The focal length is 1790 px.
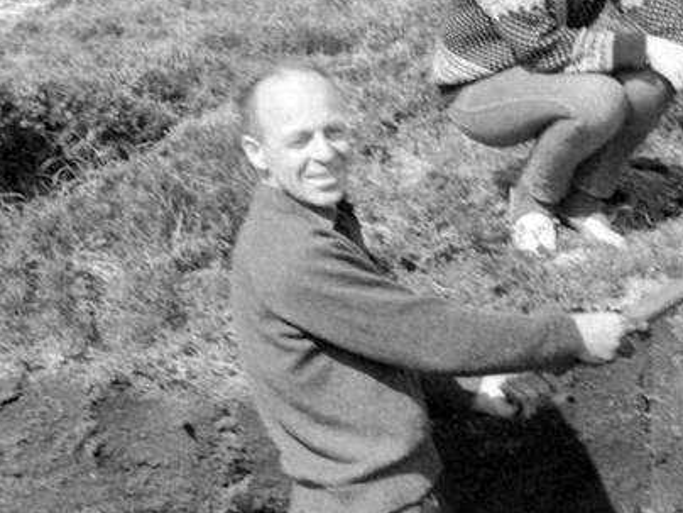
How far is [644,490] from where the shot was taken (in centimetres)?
572

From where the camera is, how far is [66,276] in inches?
257

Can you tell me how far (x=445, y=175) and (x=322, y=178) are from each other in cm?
276

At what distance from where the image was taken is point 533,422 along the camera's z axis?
5693mm

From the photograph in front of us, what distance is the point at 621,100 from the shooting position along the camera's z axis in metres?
5.73

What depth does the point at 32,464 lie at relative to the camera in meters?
5.78

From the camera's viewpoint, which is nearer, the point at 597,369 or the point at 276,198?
the point at 276,198

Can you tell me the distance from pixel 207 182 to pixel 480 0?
68.0 inches

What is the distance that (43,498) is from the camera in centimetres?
576

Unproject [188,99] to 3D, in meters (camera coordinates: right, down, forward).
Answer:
(-0.72, -0.75, 8.61)

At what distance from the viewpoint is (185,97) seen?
8644 millimetres

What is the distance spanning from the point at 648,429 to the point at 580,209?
940mm

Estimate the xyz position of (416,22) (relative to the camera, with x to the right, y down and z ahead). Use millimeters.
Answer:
(372, -1161, 8903)

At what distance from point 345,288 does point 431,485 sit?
1.94 ft

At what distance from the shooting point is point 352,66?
8328 mm

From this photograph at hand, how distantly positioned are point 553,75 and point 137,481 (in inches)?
72.5

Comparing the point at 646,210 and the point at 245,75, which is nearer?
the point at 245,75

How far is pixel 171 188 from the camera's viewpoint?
709cm

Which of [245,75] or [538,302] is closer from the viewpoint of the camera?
[245,75]

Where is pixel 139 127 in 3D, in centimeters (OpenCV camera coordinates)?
(-93, -59, 840)

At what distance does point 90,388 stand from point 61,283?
0.79m
